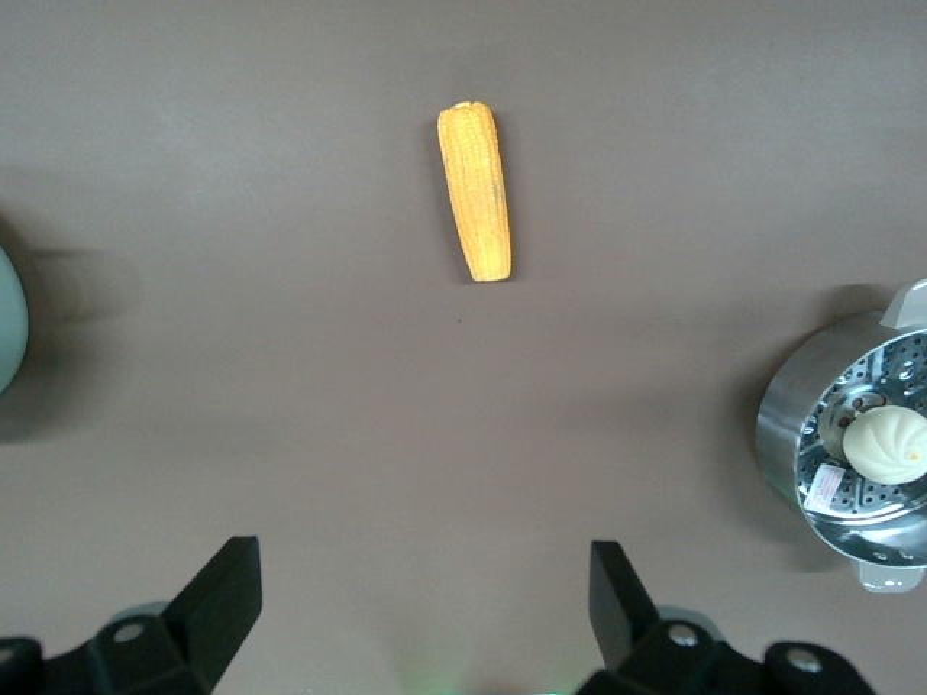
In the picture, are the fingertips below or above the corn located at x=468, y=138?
below

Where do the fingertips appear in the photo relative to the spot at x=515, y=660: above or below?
above

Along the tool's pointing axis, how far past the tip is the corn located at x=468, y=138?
0.33 m

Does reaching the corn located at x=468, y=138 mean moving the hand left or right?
right

